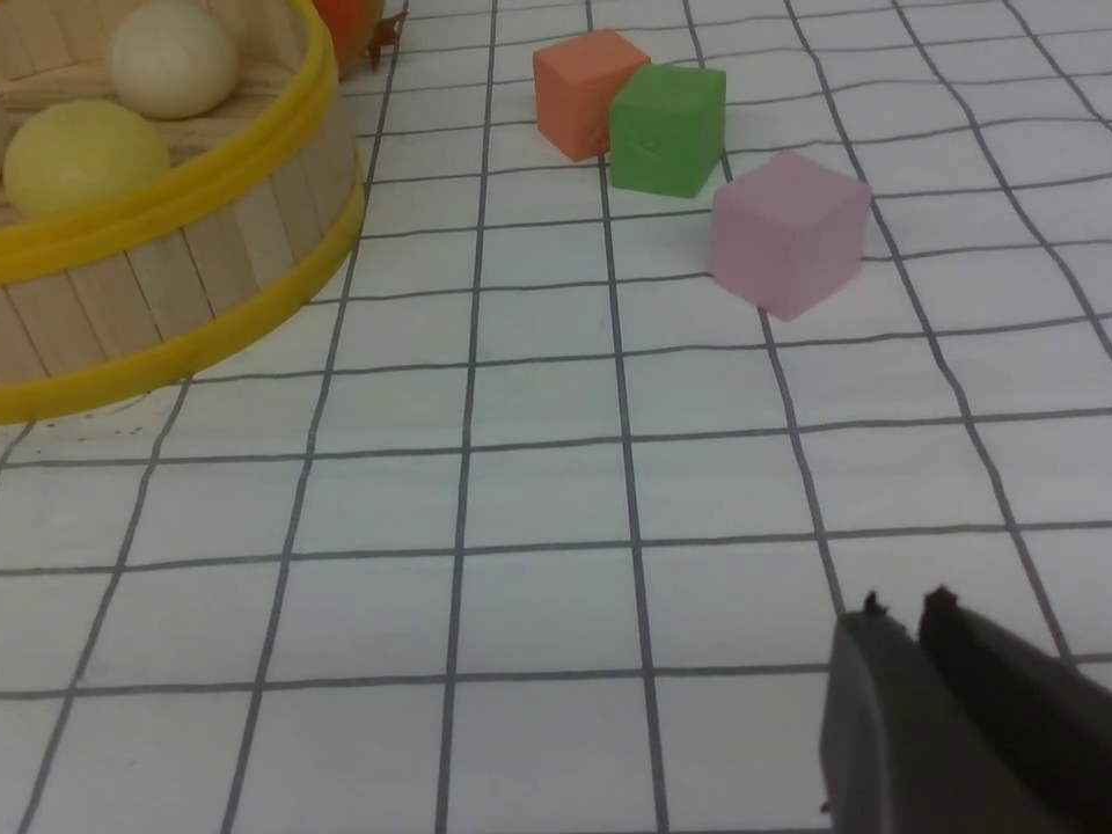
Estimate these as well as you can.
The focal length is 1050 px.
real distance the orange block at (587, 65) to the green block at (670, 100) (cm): 4.6
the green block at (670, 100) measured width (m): 0.042
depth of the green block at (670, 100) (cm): 38.2
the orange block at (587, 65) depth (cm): 41.1
